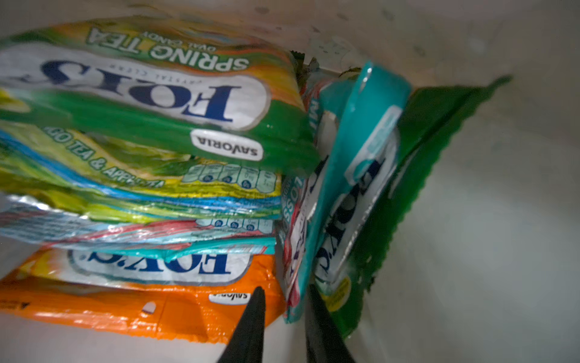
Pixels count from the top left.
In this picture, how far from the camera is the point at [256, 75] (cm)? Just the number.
8.8

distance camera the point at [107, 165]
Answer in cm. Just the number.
8.2

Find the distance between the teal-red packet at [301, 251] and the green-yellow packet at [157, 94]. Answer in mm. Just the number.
81

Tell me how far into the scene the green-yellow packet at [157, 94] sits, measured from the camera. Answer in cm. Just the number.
7.6

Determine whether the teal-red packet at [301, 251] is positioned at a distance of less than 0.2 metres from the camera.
Yes.

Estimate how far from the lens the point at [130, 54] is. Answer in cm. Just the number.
8.3

